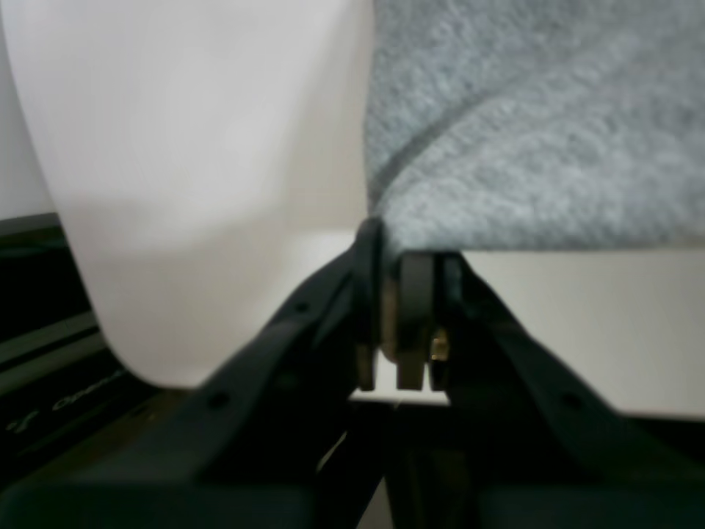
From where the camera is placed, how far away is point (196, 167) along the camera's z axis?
236 millimetres

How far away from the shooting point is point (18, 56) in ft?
0.969

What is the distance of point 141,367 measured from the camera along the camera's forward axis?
30.9 centimetres

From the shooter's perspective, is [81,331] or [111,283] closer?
[111,283]

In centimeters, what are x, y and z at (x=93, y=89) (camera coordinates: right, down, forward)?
(-15.7, -10.7, 26.4)

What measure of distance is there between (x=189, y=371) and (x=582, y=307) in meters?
0.248

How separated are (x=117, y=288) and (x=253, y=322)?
0.121 metres

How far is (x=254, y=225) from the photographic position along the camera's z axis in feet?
0.738

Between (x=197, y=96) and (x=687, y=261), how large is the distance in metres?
0.238

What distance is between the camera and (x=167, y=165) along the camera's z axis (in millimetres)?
247

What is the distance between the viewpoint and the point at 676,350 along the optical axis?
136mm

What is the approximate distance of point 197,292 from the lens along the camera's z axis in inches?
10.30

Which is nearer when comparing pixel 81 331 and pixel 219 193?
pixel 219 193

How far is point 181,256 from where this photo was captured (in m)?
0.261

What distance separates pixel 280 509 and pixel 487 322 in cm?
5.4

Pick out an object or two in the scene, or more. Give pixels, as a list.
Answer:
- knit (471, 196)

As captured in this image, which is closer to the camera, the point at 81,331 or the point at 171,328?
the point at 171,328

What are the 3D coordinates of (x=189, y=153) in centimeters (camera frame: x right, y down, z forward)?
(-9.0, -6.2, 23.6)
